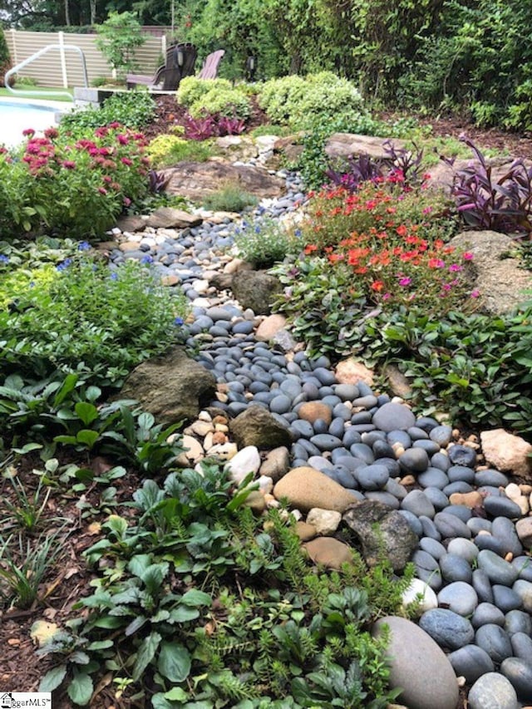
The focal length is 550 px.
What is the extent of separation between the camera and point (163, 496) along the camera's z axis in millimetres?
2031

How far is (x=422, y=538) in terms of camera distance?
6.97 feet

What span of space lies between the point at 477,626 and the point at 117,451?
57.8 inches

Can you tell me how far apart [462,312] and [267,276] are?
52.9 inches

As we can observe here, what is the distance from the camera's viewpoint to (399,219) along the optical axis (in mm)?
4027

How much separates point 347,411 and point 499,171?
351 cm

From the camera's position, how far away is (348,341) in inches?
125

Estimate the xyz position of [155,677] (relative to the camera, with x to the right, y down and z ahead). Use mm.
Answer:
(-311, 907, 1547)

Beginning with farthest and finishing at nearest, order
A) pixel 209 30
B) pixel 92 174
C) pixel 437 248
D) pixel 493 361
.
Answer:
pixel 209 30
pixel 92 174
pixel 437 248
pixel 493 361

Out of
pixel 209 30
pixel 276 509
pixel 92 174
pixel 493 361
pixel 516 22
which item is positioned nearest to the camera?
pixel 276 509

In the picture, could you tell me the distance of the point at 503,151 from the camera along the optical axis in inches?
247

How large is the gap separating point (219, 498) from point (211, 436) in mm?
524

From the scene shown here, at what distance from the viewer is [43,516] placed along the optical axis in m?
2.01

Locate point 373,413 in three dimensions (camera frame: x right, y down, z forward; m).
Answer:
(0.54, 0.30, 2.79)

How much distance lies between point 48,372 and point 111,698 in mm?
1499

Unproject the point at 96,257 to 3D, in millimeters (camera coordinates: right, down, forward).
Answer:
(-1264, -723, 4098)

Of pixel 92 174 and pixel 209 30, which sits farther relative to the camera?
pixel 209 30

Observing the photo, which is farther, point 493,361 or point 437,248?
point 437,248

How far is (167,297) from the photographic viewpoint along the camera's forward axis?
3045mm

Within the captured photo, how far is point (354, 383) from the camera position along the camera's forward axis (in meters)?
3.00

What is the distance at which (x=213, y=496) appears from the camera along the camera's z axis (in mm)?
1982

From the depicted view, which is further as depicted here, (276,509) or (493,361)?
(493,361)

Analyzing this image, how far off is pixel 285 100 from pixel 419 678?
8.97 metres
